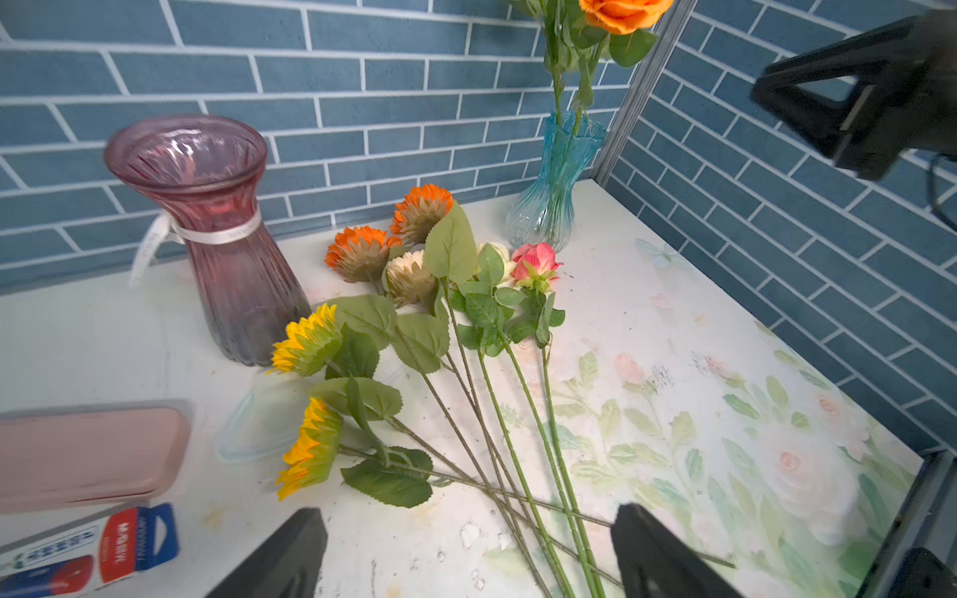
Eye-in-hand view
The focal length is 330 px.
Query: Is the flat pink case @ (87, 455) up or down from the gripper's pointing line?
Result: down
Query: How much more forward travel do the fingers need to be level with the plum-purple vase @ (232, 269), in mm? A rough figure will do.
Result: 221 mm
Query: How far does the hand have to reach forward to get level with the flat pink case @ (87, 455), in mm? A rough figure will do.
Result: 141 mm
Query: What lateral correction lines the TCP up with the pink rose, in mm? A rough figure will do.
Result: right: 102 mm
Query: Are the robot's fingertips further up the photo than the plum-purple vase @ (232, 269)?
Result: no
